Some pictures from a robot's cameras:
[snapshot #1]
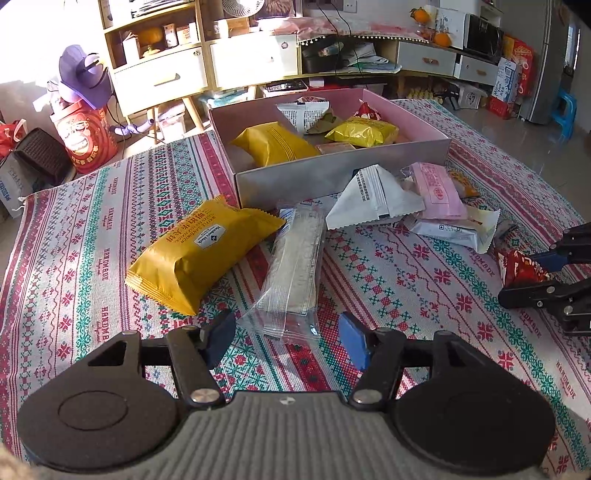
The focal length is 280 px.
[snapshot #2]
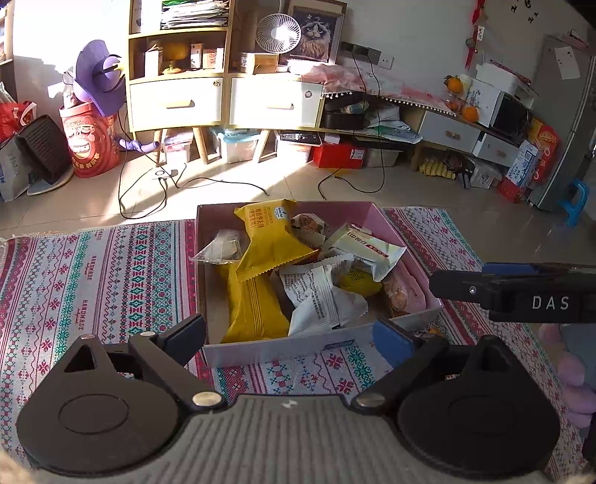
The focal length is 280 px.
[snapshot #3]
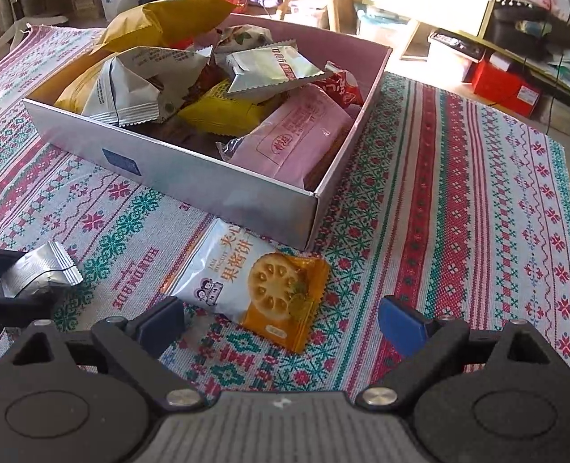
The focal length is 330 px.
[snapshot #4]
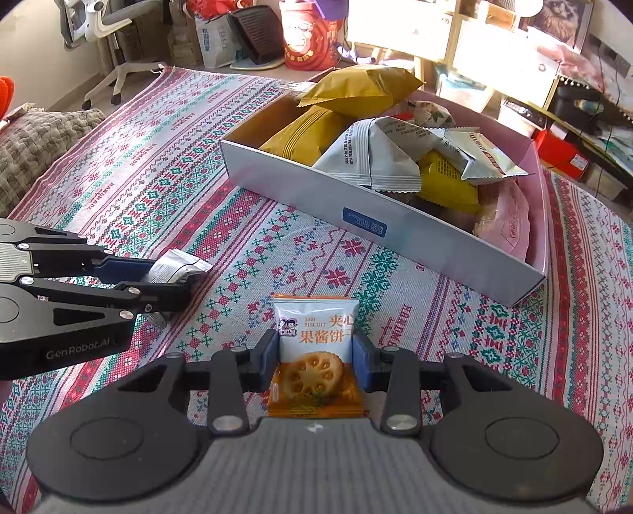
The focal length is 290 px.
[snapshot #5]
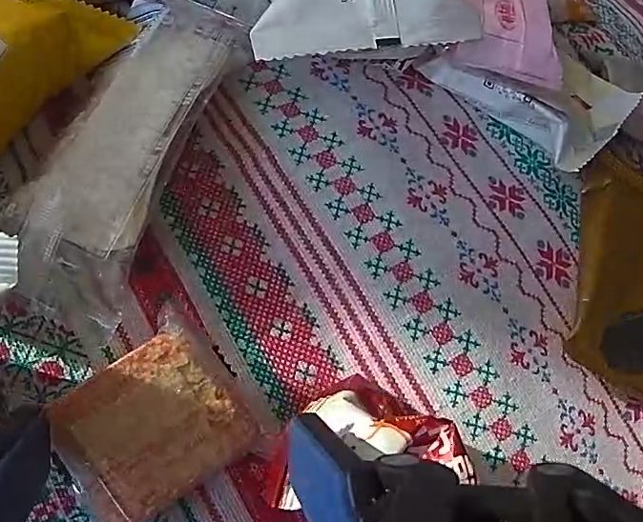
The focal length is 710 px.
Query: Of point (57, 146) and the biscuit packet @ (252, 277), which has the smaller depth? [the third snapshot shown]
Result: The biscuit packet @ (252, 277)
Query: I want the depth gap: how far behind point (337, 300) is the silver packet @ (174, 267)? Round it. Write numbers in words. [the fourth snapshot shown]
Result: Three centimetres
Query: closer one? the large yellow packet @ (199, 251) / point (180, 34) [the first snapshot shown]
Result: The large yellow packet @ (199, 251)
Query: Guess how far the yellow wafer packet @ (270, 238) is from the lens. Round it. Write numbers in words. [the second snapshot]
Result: Twenty-five centimetres
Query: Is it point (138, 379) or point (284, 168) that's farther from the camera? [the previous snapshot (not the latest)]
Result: Point (284, 168)
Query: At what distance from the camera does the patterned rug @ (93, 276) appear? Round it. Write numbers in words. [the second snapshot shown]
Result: Twenty-eight centimetres
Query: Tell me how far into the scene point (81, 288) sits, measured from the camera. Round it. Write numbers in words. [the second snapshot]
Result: Twenty-seven centimetres
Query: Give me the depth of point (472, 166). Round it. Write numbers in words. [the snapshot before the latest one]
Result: Eighteen centimetres
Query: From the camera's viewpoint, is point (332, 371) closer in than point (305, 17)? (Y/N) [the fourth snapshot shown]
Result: Y
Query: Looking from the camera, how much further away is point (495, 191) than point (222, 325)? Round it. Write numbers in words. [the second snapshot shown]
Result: One hundred twenty-eight centimetres
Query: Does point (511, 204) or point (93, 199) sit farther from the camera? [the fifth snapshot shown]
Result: Point (511, 204)
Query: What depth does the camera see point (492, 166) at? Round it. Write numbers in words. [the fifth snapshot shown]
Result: Twenty-six centimetres
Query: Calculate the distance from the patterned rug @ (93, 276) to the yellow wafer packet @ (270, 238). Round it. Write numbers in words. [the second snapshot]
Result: Twenty-three centimetres
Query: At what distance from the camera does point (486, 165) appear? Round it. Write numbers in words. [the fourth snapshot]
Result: Eighteen centimetres
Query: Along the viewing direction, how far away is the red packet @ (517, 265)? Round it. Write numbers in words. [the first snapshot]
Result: Fifteen centimetres
